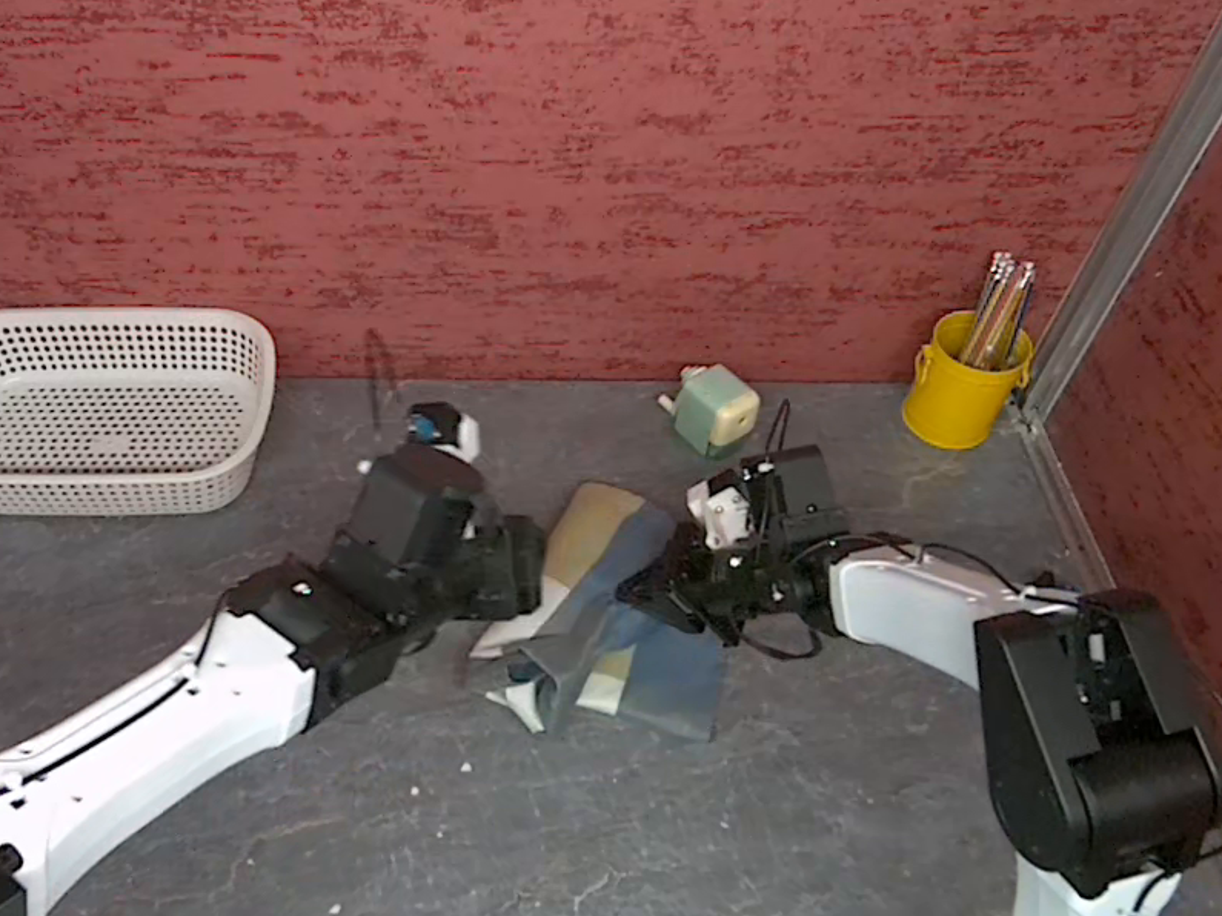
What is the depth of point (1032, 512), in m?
1.143
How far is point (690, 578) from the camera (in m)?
0.904
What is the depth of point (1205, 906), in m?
0.886
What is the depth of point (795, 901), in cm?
88.2
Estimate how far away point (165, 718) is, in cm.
51.9
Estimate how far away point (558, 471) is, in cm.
116.4
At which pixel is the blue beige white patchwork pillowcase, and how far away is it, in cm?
(580, 646), 93.5 cm
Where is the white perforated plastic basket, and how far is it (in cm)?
(145, 406), 121.1 cm
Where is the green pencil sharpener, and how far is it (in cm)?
(712, 411), 112.3 cm
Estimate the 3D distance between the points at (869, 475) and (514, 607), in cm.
59.7
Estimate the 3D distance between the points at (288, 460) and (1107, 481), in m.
0.856
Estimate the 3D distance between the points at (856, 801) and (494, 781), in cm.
30.6
